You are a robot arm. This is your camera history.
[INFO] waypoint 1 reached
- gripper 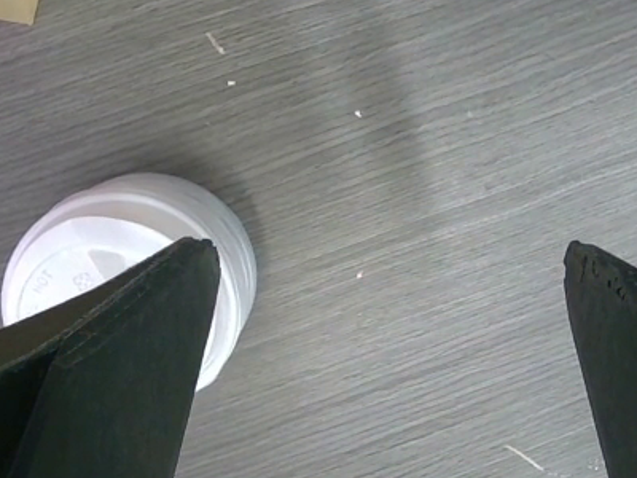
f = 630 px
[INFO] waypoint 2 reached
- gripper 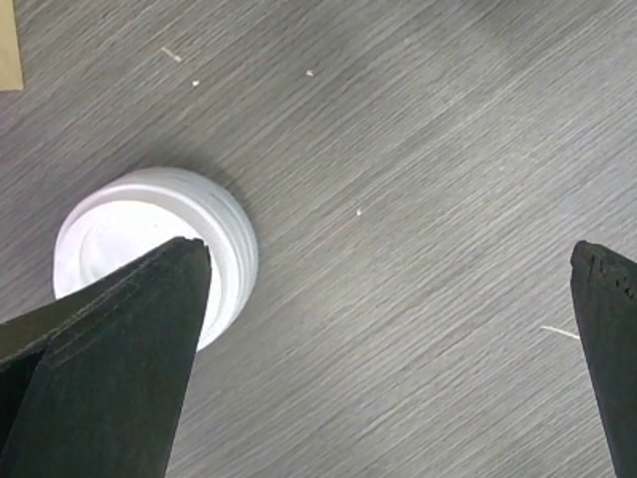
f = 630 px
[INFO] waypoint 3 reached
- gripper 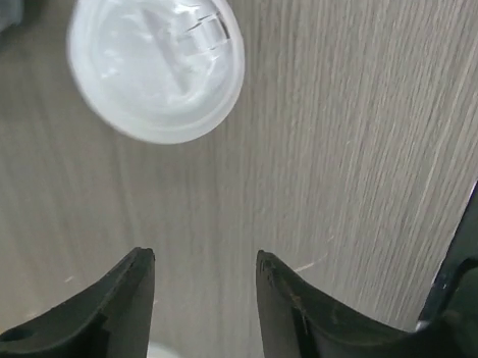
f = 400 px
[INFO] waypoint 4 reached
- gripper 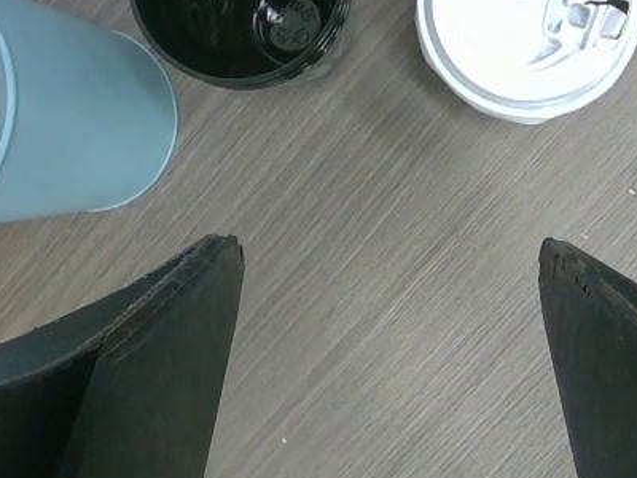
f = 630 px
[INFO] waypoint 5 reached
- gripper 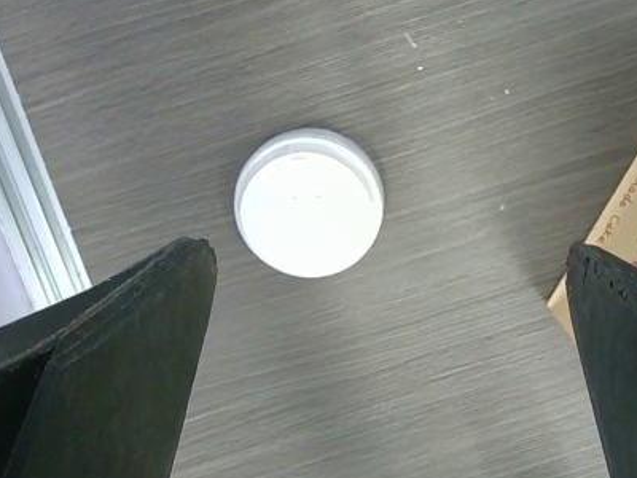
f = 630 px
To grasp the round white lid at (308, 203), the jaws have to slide left.
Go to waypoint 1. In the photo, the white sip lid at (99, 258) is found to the left of the gripper.
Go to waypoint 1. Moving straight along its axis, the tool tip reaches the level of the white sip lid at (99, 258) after 41 mm.
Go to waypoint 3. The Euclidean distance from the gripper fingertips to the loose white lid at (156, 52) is 126 mm.
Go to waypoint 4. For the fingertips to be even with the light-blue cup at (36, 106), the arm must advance 89 mm.
